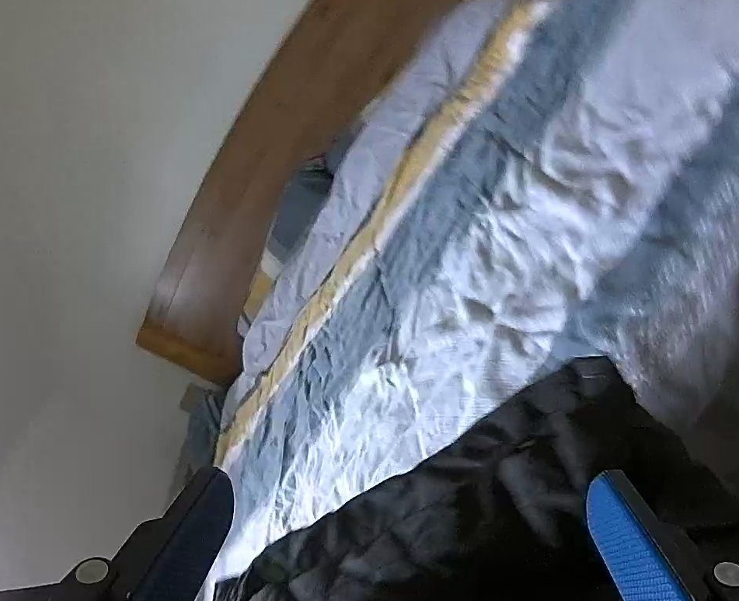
In this image, the depth of the spot at pixel <306, 352> is roughly 113.7 cm.
In terms of distance to the camera, between the spot at pixel <118, 481> and the spot at pixel <718, 317> the larger belongs to the spot at pixel <118, 481>.
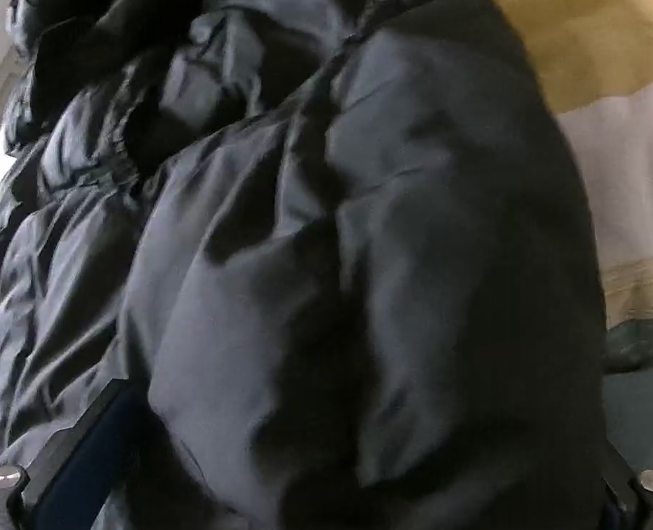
In this image, the depth of the spot at pixel <375, 312> is roughly 7.5 cm.
In terms of distance to the camera, between the spot at pixel <126, 178> and the spot at pixel <216, 368> the larger belongs to the spot at pixel <126, 178>.
